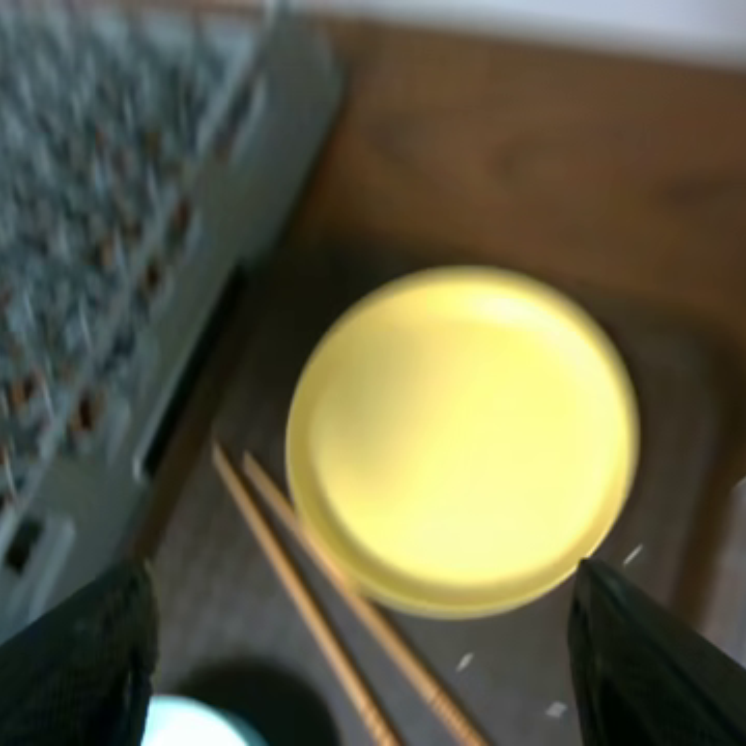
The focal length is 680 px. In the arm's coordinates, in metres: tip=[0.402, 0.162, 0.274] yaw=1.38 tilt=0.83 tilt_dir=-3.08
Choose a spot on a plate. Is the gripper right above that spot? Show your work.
Plate: at (465, 417)
Where the gripper would land: (499, 626)
Offset right in the image ≈ -0.011 m
Offset up in the image ≈ 0.110 m
Image right, in the arm's axes = (cos(yaw), sin(yaw)) = (cos(1.38), sin(1.38)) = (0.190, 0.982)
Image up, in the arm's axes = (-sin(yaw), cos(yaw)) = (-0.982, 0.190)
Move = offset right * image right + offset up * image up = -0.011 * (0.190, 0.982) + 0.110 * (-0.982, 0.190) = (-0.110, 0.010) m
Target = tip + move = (0.402, 0.162) + (-0.110, 0.010) = (0.292, 0.172) m
Distance to move = sqrt((-0.110)^2 + 0.010^2) = 0.110 m
Lined up (within 0.02 m)? 0.110 >= 0.02, so no
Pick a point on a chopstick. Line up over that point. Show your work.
Chopstick: at (340, 662)
Where the gripper would land: (499, 626)
Offset right in the image ≈ -0.083 m
Offset up in the image ≈ -0.018 m
Image right, in the arm's axes = (cos(yaw), sin(yaw)) = (cos(1.38), sin(1.38)) = (0.190, 0.982)
Image up, in the arm's axes = (-sin(yaw), cos(yaw)) = (-0.982, 0.190)
Move = offset right * image right + offset up * image up = -0.083 * (0.190, 0.982) + (-0.018) * (-0.982, 0.190) = (0.002, -0.085) m
Target = tip + move = (0.402, 0.162) + (0.002, -0.085) = (0.404, 0.077) m
Distance to move = sqrt(0.002^2 + (-0.085)^2) = 0.085 m
Lined up to begin with (within 0.02 m)? 0.085 >= 0.02, so no
